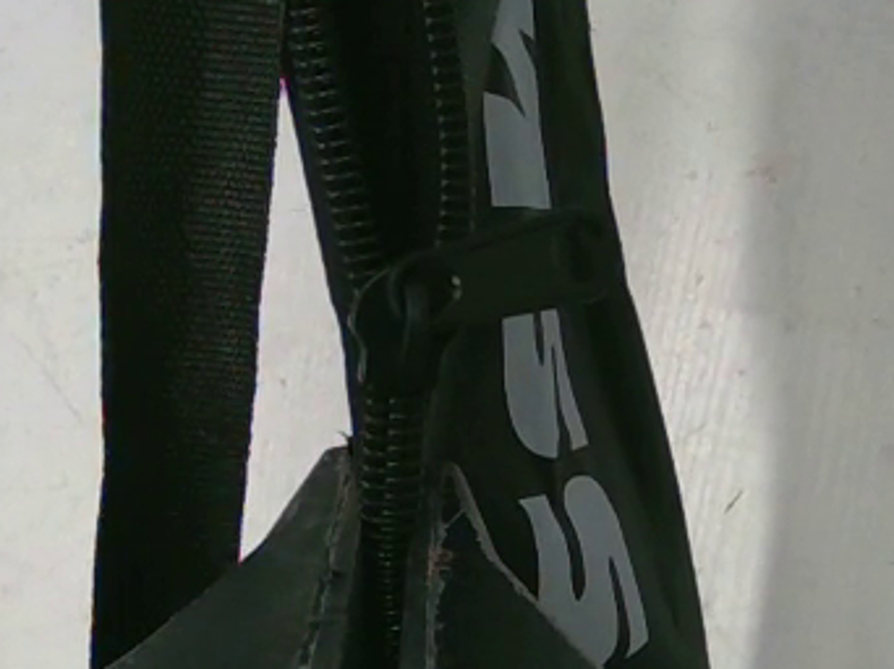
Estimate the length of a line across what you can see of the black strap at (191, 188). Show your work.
Real span ≈ 1.7 cm
Edges: (102, 182), (271, 194)
Span in pixels = √((271 − 102)² + (194 − 182)²) = 169 px
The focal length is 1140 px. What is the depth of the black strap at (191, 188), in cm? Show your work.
Depth = focal length × real span / span in pixels = 1140 × 1.7 / 169 = 11.5 cm
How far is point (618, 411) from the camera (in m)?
0.184
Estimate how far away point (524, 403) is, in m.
0.153
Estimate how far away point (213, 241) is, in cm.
11.6
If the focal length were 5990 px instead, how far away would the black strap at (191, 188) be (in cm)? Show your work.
Depth = focal length × real span / span in pixels = 5990 × 1.7 / 169 = 60.3 cm
